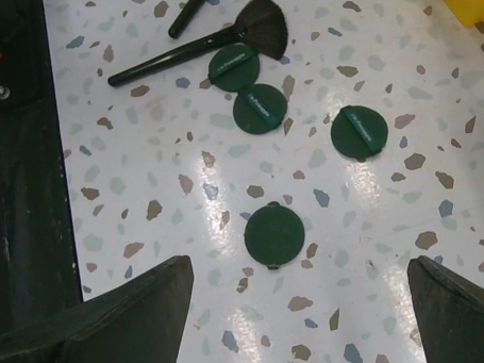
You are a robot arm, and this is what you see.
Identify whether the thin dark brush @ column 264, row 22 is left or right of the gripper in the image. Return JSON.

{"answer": "left"}

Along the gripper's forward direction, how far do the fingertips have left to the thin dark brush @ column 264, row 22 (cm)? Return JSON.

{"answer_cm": 32.9}

